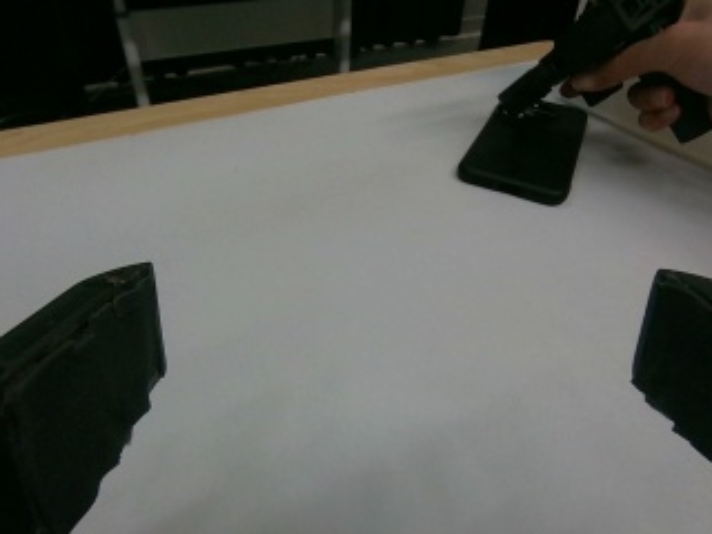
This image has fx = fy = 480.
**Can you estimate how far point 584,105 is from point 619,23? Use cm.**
It comes to 15.3 centimeters.

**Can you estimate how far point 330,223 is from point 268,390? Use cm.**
It comes to 12.2 centimeters.

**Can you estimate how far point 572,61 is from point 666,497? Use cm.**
It comes to 26.7 centimeters.

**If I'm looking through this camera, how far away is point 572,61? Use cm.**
The camera is 32.2 centimeters from point 572,61.

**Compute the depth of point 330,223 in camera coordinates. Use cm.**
29.5 centimeters, roughly.

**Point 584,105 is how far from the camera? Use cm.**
44.2 centimeters.

